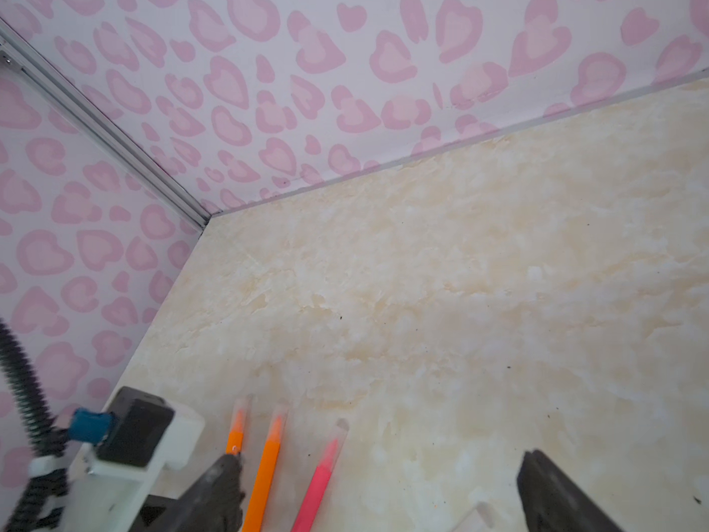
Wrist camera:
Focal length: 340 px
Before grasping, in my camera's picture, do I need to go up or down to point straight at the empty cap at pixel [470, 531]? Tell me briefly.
Go down to aim at the empty cap at pixel [470, 531].
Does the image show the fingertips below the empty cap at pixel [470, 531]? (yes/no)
No.
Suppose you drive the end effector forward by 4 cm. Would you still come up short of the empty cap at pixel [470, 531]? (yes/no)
yes
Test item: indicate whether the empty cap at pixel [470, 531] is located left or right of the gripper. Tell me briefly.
Hmm, right.
